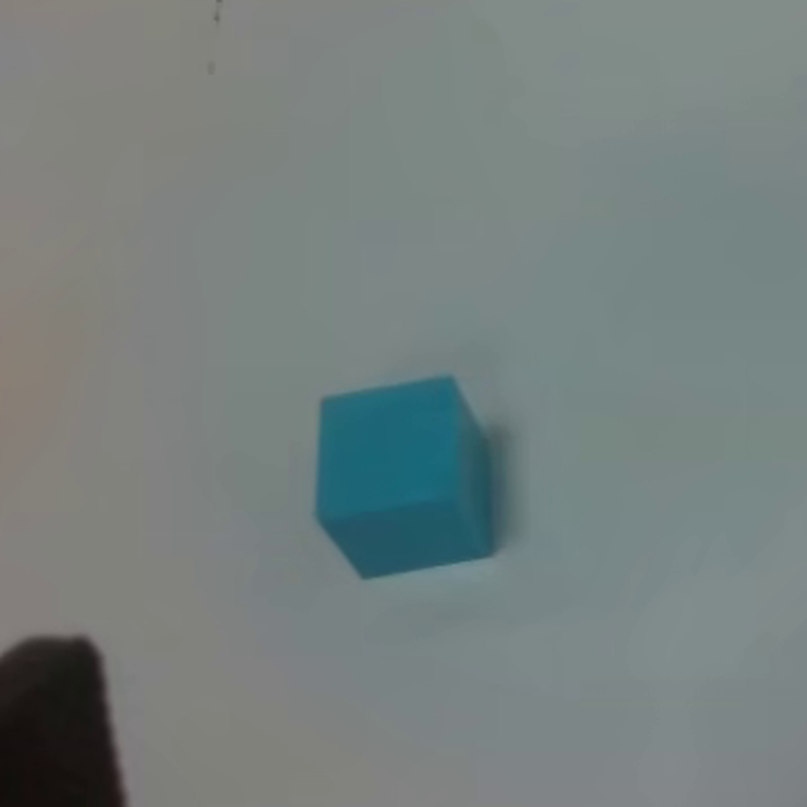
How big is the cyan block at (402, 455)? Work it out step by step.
Physical span ≈ 5.6 cm
Edges: (390, 387), (422, 568)
Apparent span = √((422 - 390)² + (568 - 387)²) = 184 px
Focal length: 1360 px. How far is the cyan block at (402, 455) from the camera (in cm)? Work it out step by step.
Depth = focal length × physical span / apparent span = 1360 × 5.6 / 184 = 41.4 cm
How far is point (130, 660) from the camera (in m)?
0.416
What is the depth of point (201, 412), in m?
0.470
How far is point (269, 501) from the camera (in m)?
0.444
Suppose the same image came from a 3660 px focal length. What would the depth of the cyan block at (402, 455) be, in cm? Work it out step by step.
Depth = focal length × physical span / apparent span = 3660 × 5.6 / 184 = 111.4 cm
